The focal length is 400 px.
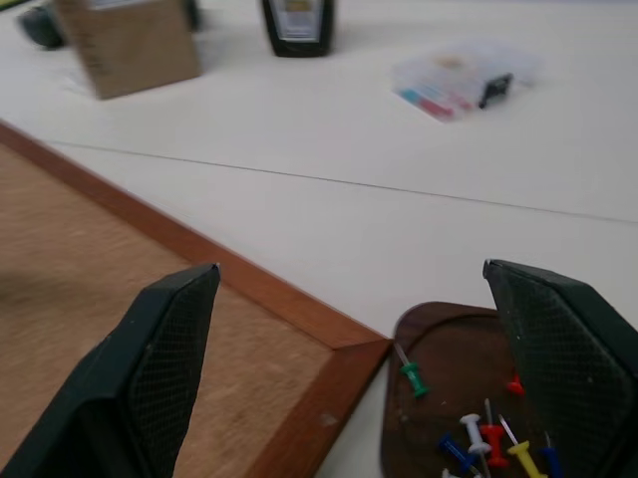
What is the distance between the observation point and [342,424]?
0.496 feet

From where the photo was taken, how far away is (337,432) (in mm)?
149

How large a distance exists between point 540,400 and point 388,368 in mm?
92

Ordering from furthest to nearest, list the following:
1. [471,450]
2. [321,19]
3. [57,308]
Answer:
[321,19]
[57,308]
[471,450]

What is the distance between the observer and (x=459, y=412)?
15.3 centimetres

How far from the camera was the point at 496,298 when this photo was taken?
0.099 m

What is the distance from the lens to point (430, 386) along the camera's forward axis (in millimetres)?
160

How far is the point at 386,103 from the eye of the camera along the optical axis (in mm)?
337

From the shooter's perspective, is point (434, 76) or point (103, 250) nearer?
point (103, 250)

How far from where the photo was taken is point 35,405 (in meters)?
0.162

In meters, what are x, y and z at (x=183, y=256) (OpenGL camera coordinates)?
(-0.072, -0.009, -0.214)

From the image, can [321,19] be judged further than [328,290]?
Yes

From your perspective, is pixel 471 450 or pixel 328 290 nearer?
pixel 471 450

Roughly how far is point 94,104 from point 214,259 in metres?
0.269

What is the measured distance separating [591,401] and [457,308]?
0.122 m

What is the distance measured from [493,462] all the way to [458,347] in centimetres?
4.6

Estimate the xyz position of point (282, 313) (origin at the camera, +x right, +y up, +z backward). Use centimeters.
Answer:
(-1.5, -3.5, -18.7)

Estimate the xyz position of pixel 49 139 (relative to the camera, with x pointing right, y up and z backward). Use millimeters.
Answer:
(-228, 86, -332)

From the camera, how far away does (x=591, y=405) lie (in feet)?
0.211

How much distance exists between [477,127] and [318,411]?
0.250 metres

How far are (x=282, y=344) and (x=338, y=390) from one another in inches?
1.30

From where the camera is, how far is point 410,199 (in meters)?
0.255

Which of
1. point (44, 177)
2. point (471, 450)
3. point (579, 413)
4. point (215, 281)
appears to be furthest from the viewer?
point (44, 177)
